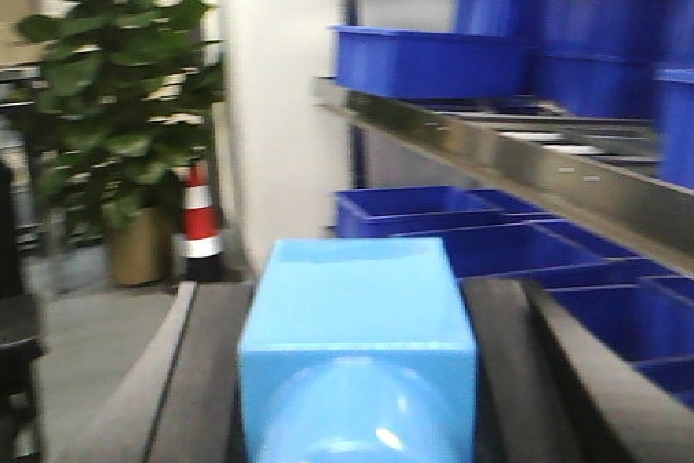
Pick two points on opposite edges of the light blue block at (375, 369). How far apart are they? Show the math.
Actual span ≈ 3.1 cm
Edges: (238, 369), (478, 369)
Apparent span = 478 − 238 = 240 px
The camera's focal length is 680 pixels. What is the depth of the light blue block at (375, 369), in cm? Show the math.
Depth = focal length × actual span / apparent span = 680 × 3.1 / 240 = 8.8 cm
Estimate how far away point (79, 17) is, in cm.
261.8
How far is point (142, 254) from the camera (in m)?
2.840
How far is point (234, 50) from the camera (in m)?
2.536
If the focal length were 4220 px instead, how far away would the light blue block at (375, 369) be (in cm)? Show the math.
Depth = focal length × actual span / apparent span = 4220 × 3.1 / 240 = 54.5 cm
